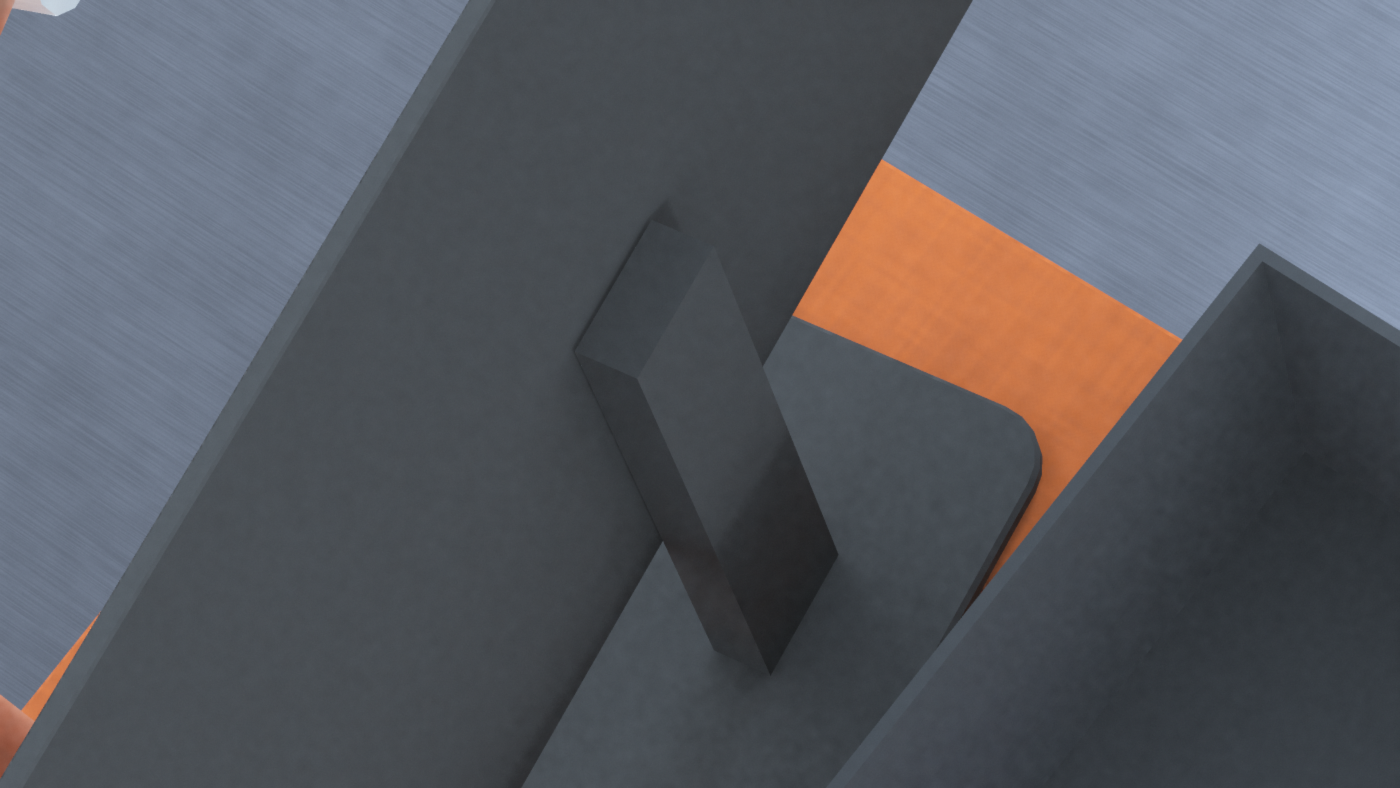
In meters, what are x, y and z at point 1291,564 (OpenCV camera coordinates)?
(0.224, 0.064, 2.350)

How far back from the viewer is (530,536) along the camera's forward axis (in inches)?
85.17

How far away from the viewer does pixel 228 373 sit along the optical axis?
10.805 ft

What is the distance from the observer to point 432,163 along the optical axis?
6.455 ft

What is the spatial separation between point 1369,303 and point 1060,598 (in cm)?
98.5

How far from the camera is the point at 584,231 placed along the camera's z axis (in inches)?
82.68

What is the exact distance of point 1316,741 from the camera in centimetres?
231.8

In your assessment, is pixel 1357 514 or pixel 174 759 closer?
pixel 174 759

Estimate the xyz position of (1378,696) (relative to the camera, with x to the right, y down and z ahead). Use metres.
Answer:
(0.253, 0.113, 2.321)

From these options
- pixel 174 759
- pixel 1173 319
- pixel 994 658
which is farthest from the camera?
pixel 1173 319

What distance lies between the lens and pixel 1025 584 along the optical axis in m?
2.20

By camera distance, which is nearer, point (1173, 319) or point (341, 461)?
point (341, 461)

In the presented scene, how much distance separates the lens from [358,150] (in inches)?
131.34

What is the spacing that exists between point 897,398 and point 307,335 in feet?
1.67

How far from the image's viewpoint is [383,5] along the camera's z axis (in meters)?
3.37

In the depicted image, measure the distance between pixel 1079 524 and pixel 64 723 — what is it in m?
0.47

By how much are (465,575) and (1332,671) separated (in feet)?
1.25

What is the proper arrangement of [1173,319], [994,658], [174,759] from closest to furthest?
[174,759]
[994,658]
[1173,319]

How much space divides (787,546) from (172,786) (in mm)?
407

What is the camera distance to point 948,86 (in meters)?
3.29

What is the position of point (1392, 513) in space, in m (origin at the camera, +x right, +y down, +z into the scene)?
(0.262, 0.045, 2.351)

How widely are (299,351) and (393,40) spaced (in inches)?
56.66
